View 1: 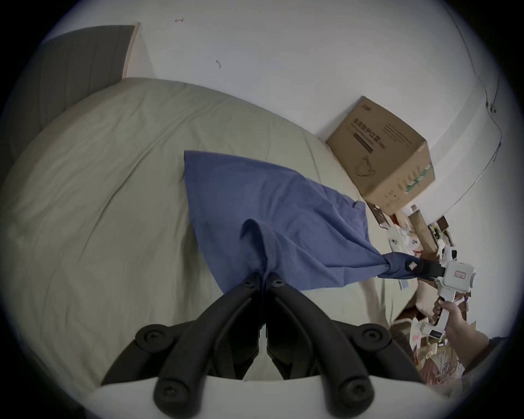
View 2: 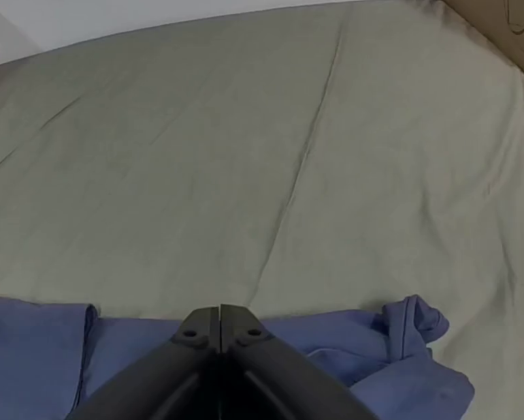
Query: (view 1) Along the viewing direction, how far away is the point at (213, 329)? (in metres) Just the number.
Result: 0.050
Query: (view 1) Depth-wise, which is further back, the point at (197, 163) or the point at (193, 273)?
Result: point at (197, 163)
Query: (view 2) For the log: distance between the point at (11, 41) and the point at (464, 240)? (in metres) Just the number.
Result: 1.399
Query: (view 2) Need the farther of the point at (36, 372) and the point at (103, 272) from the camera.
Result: point at (103, 272)
